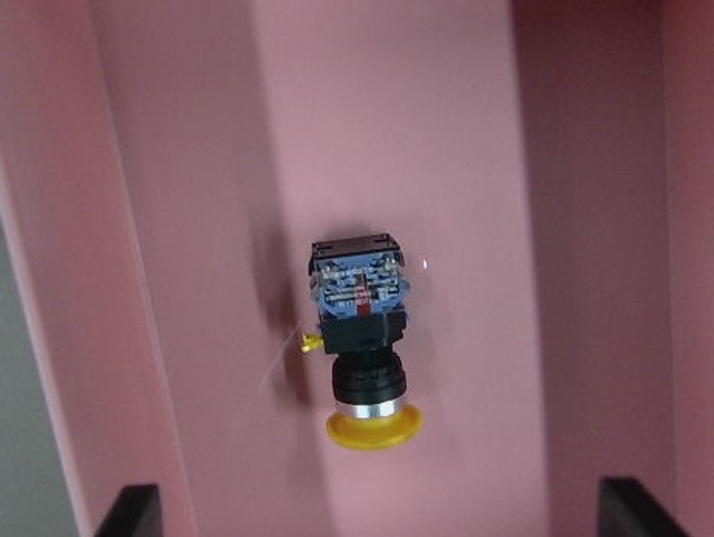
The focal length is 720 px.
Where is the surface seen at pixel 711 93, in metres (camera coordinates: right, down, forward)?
(0.127, -0.063, 0.260)

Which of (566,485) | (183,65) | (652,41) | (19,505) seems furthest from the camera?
(566,485)

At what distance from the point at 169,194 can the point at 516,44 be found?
0.473 ft

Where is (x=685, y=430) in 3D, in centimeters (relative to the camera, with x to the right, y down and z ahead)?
(14.1, 7.0, 31.8)

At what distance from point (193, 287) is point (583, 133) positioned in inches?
6.49

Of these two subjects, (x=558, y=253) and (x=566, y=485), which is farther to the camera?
(x=566, y=485)

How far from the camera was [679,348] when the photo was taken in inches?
12.19

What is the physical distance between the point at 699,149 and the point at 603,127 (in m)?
0.035

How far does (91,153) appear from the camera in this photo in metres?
0.240

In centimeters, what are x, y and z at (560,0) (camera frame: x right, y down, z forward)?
(7.6, -10.1, 27.1)

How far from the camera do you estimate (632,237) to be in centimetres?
29.9

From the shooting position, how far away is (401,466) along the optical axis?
31.6 cm

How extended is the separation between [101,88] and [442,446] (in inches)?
7.95

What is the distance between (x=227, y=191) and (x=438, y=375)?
0.384ft

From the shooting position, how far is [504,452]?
12.60 inches

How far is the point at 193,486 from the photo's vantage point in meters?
0.304

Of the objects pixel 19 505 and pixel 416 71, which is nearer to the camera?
pixel 416 71

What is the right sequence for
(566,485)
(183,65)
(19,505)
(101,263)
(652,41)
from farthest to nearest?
(566,485), (19,505), (652,41), (183,65), (101,263)

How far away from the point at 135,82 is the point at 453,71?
0.119m

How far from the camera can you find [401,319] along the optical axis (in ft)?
0.886

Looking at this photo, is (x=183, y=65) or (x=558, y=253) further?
(x=558, y=253)

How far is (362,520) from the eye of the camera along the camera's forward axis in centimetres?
32.0

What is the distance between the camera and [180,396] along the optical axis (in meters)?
0.293
